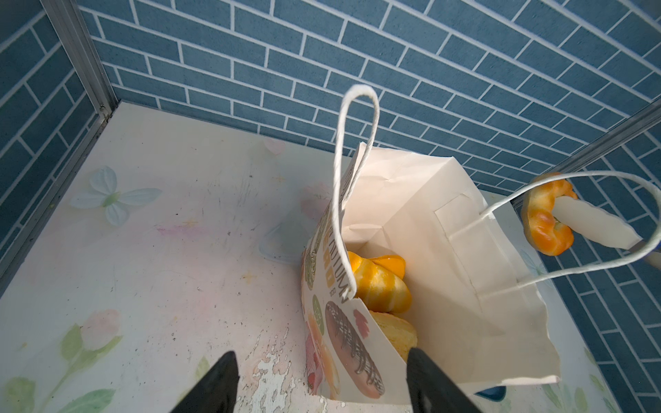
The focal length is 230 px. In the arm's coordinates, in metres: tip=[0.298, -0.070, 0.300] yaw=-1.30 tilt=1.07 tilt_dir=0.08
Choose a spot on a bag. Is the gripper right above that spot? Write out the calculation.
Bag: at (411, 210)
Going straight down, the gripper lands at: (250, 380)
Gap right in the picture ≈ 0.149 m
Gap up in the picture ≈ 0.161 m
Picture right, in the arm's axes = (cos(yaw), sin(yaw)) = (cos(-1.30), sin(-1.30)) = (0.267, -0.964)
Picture up, in the arm's axes = (-sin(yaw), cos(yaw)) = (0.964, 0.267)
Move = gap right × picture right + gap up × picture up = 0.149 × (0.267, -0.964) + 0.161 × (0.964, 0.267) = (0.195, -0.101) m
Target = tip + move = (0.298, -0.070) + (0.195, -0.101) = (0.493, -0.171) m
Distance to move = √(0.195² + (-0.101)²) = 0.220 m
Lined up (within 0.02 m)? 0.220 ≥ 0.02, so no
